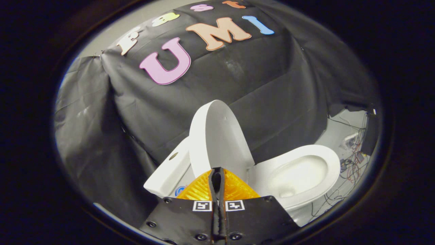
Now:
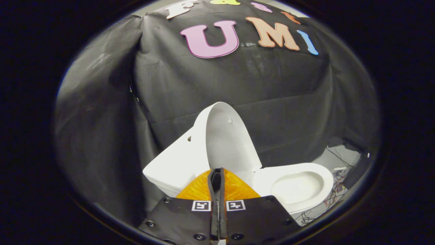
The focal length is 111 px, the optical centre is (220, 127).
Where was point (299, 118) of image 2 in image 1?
[284, 102]
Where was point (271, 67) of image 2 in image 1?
[230, 66]
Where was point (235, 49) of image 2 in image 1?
[189, 65]
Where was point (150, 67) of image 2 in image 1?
[130, 107]
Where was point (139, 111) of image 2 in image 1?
[137, 146]
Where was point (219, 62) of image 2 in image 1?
[182, 82]
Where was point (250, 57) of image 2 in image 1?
[207, 66]
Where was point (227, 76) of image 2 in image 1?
[193, 92]
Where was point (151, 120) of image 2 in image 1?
[148, 150]
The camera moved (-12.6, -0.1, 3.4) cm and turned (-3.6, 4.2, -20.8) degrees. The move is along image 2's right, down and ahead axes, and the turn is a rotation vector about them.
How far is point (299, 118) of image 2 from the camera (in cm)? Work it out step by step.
Same point in image 1: (284, 102)
Lens distortion: too large to triangulate
Depth ≈ 61.5 cm
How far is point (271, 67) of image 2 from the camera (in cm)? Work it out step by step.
Same point in image 1: (230, 66)
Lens distortion: too large to triangulate
Depth ≈ 48.3 cm
